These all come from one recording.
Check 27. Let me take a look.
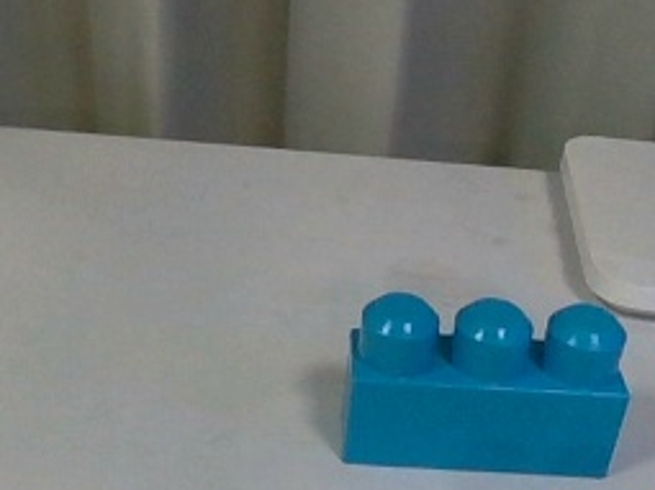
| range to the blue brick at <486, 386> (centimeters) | 35.0 |
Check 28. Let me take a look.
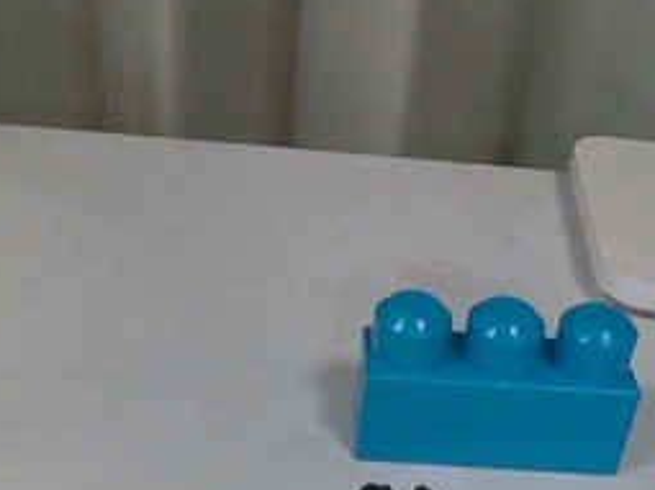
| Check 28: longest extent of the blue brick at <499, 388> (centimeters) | 9.6 |
